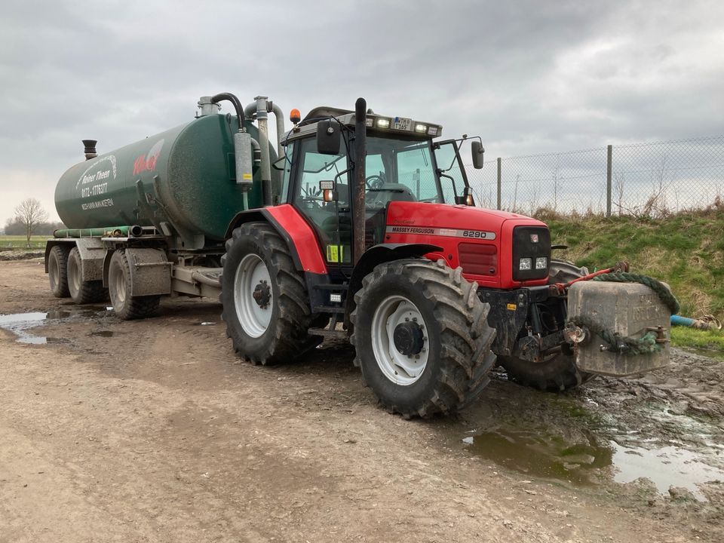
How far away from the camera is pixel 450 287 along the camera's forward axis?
4.27m

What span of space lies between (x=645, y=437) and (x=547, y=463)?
3.20ft

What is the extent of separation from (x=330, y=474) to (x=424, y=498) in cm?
63

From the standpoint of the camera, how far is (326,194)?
5625 mm

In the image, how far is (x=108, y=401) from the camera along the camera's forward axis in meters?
5.09

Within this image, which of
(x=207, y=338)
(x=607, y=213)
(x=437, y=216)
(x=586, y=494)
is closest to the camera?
(x=586, y=494)

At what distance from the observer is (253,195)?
9086 mm

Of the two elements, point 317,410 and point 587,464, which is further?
point 317,410

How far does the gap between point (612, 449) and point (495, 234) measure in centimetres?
176

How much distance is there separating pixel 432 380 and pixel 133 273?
20.5 ft

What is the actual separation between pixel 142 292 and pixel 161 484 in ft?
19.9

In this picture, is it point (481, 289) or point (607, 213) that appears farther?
point (607, 213)

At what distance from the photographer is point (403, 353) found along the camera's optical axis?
15.3 feet

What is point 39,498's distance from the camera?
3.35 metres

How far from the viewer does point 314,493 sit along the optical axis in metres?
3.40

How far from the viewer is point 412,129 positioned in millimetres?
5727

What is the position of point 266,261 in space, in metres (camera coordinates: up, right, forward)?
(0.10, -0.96, 6.06)

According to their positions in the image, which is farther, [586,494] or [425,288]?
[425,288]

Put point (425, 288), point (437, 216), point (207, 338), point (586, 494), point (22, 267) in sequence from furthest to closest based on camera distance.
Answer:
1. point (22, 267)
2. point (207, 338)
3. point (437, 216)
4. point (425, 288)
5. point (586, 494)

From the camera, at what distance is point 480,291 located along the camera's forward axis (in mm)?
4828

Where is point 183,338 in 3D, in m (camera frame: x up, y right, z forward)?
(-0.88, -2.33, 7.87)

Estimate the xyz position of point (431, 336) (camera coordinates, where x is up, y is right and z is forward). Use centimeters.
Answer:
(-47, 49, 430)

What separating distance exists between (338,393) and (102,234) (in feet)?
23.6
